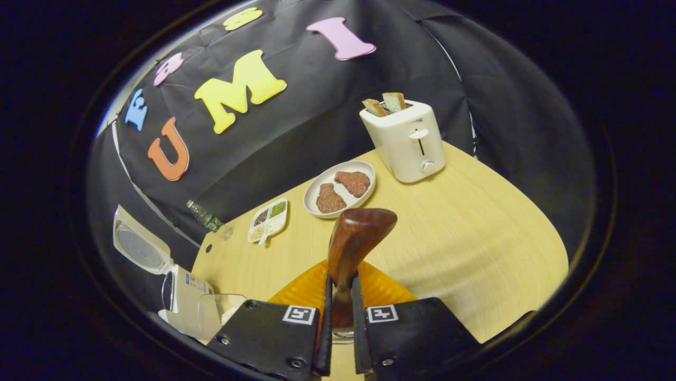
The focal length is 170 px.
how far past the brown wooden spoon located at <354, 243> is the spot at pixel <211, 181>, depth-wise
Measure in cm. Roughly is fine. 52 centimetres
Give the depth of the spot at pixel <376, 235> relative to the camera. Measure in cm. Roughly is fine. 8 centimetres
Which is nearer in depth, the spot at pixel <229, 85> or the spot at pixel <387, 287>? the spot at pixel <387, 287>
Tell me how far into the scene the spot at pixel <288, 172> sits, measured from the camera. Measure in cm. Roughly is fine. 63 centimetres
What depth does the camera see the spot at pixel <394, 287> at? Measure in cm. Roughly is fine. 9 centimetres
